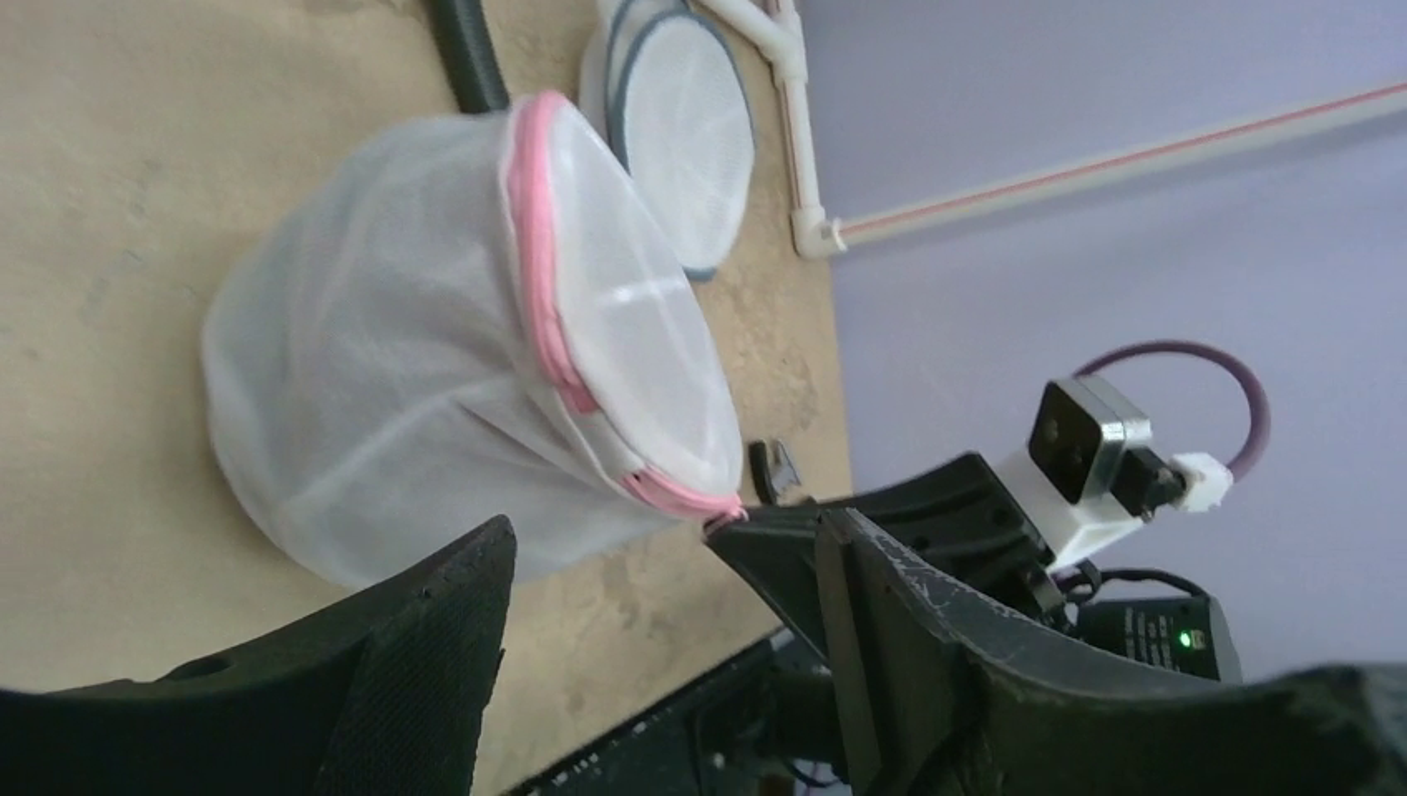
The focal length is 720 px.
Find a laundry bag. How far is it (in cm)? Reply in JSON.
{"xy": [432, 367], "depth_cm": 21.3}
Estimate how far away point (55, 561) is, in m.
0.22
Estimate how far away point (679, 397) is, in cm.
23.2
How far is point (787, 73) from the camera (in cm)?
69.8
